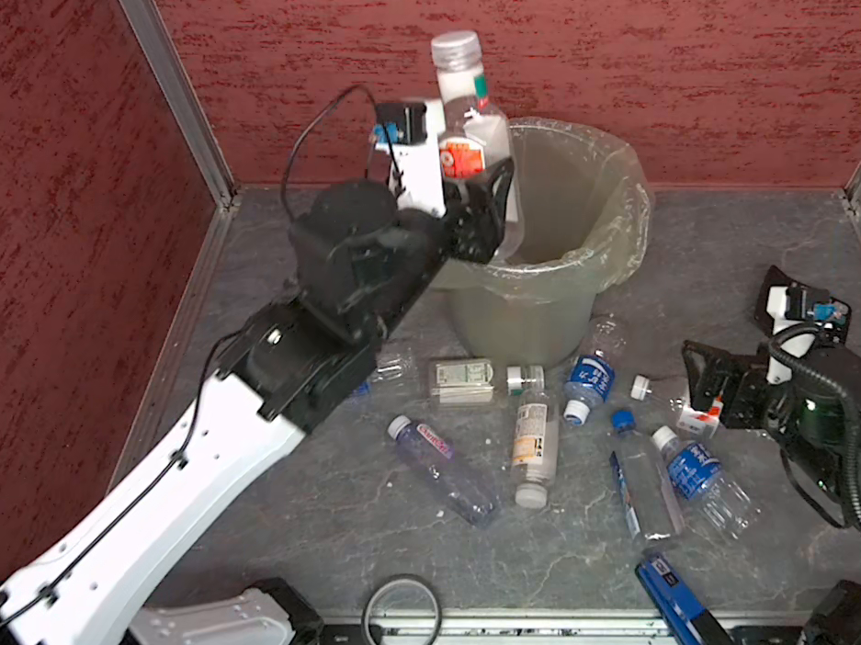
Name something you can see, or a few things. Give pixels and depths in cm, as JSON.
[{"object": "purple Ganten bottle", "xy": [430, 453], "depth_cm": 87.1}, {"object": "blue cap clear bottle", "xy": [651, 504], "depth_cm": 86.5}]
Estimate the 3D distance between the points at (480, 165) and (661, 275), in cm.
62.1
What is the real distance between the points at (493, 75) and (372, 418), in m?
0.562
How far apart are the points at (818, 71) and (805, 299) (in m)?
0.619
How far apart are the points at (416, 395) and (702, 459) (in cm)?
41.0
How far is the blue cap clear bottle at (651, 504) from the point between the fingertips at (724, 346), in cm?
27.3
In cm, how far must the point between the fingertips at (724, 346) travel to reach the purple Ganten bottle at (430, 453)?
40.3
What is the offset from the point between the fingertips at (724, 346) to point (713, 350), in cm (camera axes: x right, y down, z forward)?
-3.8, -0.9, -8.5
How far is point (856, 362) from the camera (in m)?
0.518
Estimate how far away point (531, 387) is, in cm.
94.4
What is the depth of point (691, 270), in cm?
113.2
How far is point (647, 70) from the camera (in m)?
1.065
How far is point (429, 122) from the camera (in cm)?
51.4
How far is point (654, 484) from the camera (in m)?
0.884
